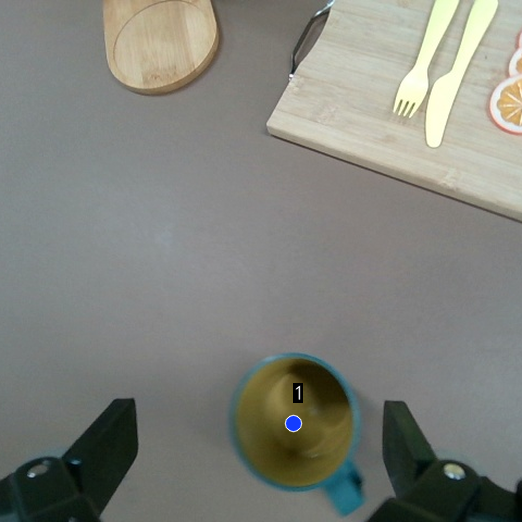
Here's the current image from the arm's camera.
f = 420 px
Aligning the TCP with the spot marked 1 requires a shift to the right.
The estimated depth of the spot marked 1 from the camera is 0.34 m.
